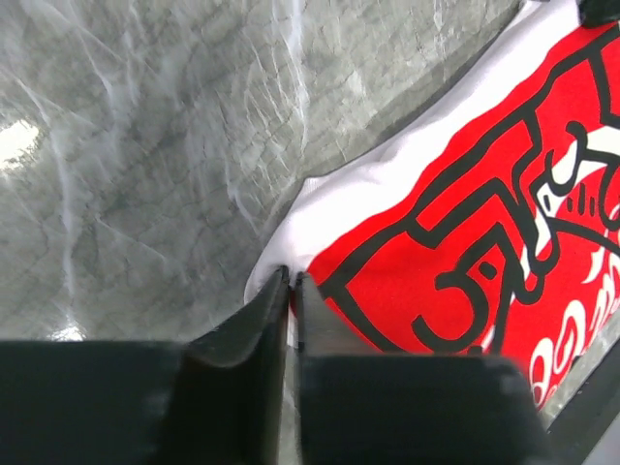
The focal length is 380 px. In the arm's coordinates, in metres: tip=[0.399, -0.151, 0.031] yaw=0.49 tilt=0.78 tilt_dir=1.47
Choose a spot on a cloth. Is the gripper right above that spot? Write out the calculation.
Cloth: at (463, 237)
Spot straight below the gripper: (273, 265)
Gap right in the image ≈ 0.086 m
Gap up in the image ≈ 0.010 m
Image right, in the arm's axes = (cos(yaw), sin(yaw)) = (cos(0.49), sin(0.49)) = (0.882, 0.471)
Image up, in the arm's axes = (-sin(yaw), cos(yaw)) = (-0.471, 0.882)
Move = gap right · image right + gap up · image up = 0.086 · (0.882, 0.471) + 0.010 · (-0.471, 0.882) = (0.071, 0.049) m
New position = tip + move = (0.399, -0.151) + (0.071, 0.049) = (0.470, -0.102) m
Length of the move = √(0.071² + 0.049²) = 0.086 m
Lined up (within 0.02 m)? 0.086 ≥ 0.02, so no
